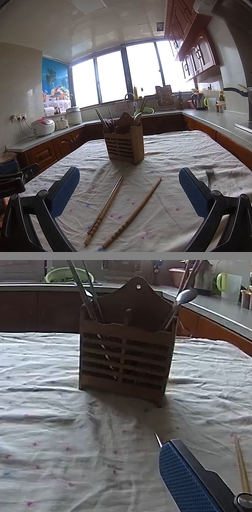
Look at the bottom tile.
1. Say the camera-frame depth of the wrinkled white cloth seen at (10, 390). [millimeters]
415 millimeters.
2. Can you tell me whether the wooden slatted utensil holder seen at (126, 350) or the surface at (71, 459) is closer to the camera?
The surface at (71, 459).
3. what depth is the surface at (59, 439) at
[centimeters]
32.6 centimeters.
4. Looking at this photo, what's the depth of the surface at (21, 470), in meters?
0.267 meters.
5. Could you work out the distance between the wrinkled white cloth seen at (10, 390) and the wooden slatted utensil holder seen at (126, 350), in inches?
7.6 inches.
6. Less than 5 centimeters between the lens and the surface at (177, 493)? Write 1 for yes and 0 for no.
0
